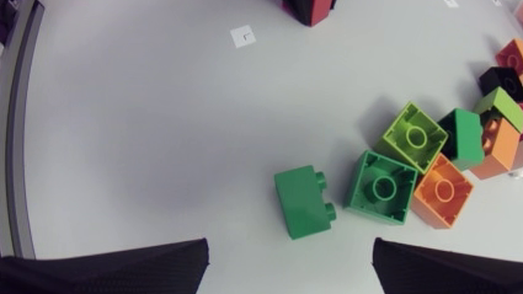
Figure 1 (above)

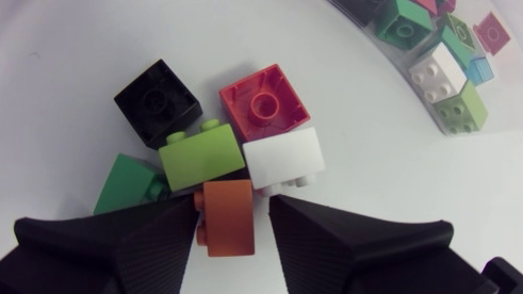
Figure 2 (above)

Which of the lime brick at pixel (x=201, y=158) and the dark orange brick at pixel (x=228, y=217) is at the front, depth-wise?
lime brick
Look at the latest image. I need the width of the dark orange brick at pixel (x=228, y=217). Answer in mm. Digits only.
25
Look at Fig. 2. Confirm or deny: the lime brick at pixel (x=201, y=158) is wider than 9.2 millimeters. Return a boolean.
true
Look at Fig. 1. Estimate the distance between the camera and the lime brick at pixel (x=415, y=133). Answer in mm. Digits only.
152
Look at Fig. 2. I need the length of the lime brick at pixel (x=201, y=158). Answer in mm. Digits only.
31
